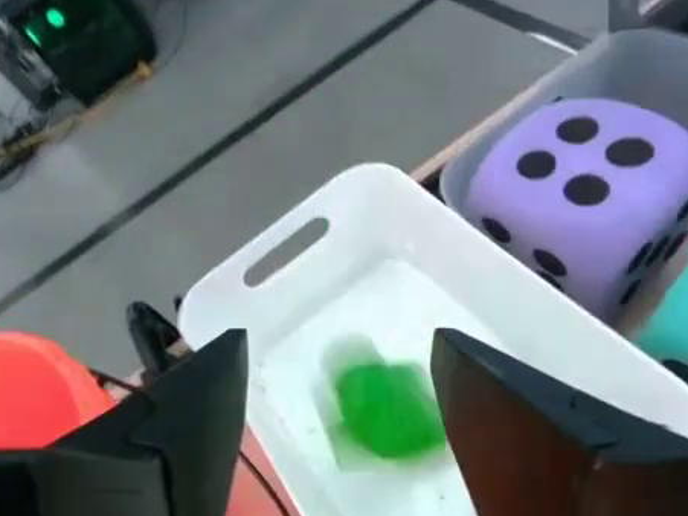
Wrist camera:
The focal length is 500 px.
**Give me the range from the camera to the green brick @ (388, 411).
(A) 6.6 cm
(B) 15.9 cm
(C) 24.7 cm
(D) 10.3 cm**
C

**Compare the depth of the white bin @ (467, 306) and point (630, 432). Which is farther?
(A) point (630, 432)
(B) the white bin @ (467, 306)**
B

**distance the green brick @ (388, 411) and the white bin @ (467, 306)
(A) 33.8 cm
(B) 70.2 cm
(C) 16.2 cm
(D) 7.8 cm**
D

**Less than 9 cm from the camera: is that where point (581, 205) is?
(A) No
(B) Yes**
A

